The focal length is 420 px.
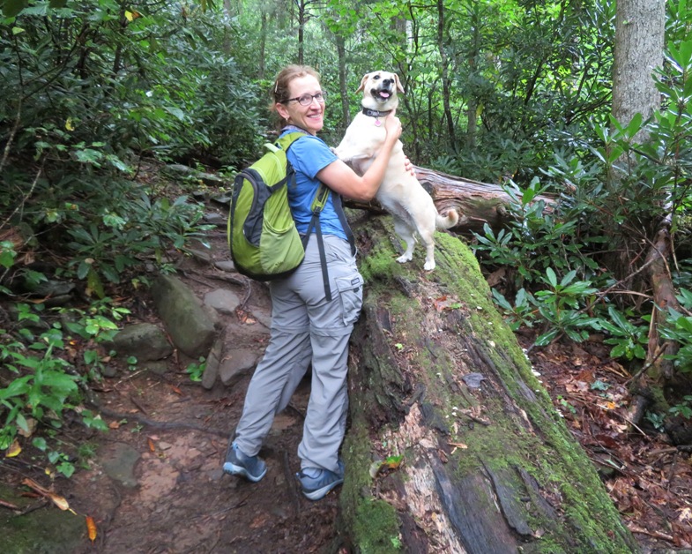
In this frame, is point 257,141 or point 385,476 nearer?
point 385,476

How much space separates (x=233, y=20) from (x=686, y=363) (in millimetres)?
10243

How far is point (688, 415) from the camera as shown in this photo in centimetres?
304

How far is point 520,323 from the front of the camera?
4.08m

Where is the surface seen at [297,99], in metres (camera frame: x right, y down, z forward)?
(-0.27, -1.00, 2.39)

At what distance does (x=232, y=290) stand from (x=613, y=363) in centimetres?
386

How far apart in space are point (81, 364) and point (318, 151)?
248 centimetres

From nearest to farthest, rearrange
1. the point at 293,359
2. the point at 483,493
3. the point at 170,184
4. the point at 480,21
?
the point at 483,493 < the point at 293,359 < the point at 170,184 < the point at 480,21

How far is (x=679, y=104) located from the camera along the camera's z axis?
3.21 metres

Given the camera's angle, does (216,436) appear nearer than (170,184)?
Yes

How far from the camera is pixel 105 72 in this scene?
3389 millimetres

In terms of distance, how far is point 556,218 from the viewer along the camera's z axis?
4660 millimetres

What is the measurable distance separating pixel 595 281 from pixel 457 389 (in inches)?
111

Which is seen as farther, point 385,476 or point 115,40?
point 115,40

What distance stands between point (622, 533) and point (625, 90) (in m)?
4.37

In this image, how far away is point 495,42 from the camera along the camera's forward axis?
24.3 feet

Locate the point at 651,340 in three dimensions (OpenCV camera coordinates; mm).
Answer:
(2545, 533, 3539)

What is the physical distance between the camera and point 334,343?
2484 millimetres

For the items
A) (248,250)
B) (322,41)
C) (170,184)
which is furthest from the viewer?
(322,41)

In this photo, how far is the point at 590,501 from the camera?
176 cm

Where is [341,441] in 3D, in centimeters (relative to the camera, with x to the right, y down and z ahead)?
(-3, 100, 257)

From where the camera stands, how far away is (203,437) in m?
3.21

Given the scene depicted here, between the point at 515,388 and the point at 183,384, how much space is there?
2706 mm
